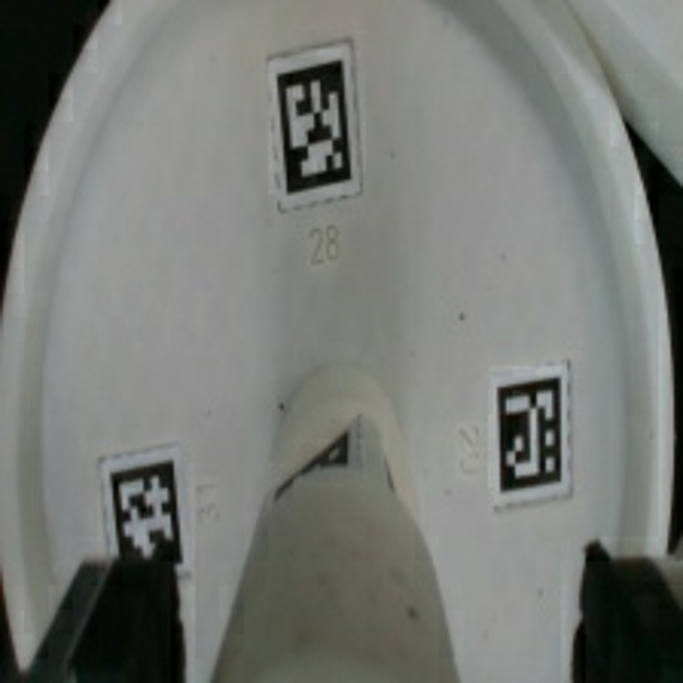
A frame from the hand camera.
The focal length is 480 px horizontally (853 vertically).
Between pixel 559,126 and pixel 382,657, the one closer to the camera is pixel 382,657.
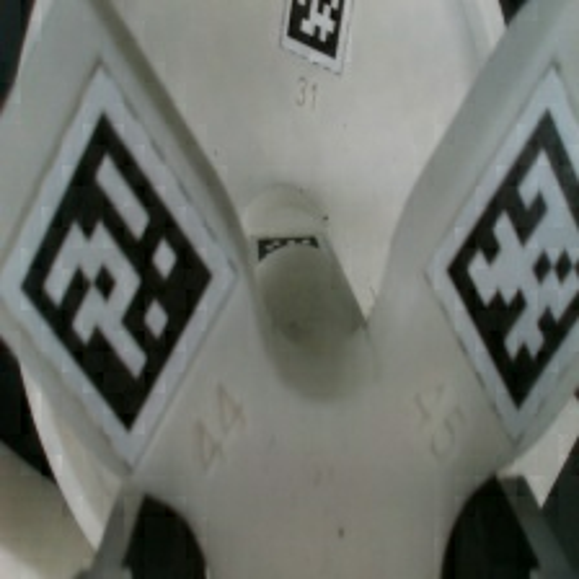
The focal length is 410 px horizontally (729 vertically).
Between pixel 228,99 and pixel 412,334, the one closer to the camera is pixel 412,334.
